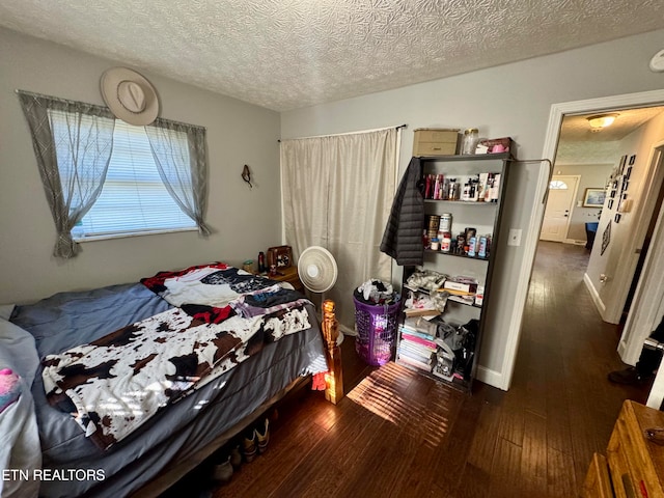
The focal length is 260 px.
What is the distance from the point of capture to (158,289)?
1954mm

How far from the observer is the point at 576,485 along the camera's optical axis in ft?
4.44

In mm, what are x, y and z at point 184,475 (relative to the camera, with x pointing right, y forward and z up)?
(-657, 1151, -1008)

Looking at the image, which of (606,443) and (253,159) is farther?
(253,159)

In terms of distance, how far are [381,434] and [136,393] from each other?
138 centimetres

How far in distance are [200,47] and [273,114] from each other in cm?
136

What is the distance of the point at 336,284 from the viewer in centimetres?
285

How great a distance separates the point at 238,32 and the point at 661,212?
11.6 ft

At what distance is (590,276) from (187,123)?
6.06m

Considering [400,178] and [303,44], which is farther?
[400,178]

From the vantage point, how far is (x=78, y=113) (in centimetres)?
177

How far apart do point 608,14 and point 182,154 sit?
9.43ft

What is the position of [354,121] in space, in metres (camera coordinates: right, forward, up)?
(0.21, 2.49, 1.22)

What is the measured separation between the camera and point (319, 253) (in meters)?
2.39

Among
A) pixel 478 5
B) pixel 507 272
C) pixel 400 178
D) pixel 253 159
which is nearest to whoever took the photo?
pixel 478 5

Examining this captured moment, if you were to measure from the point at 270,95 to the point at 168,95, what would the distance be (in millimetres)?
862

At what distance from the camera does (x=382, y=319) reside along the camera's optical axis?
7.17 ft

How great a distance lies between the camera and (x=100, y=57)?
1824 mm

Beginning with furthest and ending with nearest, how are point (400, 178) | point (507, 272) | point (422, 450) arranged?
point (400, 178) > point (507, 272) > point (422, 450)

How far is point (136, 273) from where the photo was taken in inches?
85.7

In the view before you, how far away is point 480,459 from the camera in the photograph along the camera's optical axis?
1494 mm

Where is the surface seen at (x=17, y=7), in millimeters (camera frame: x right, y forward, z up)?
(-1617, 1330, 1239)

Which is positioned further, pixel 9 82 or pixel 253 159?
pixel 253 159
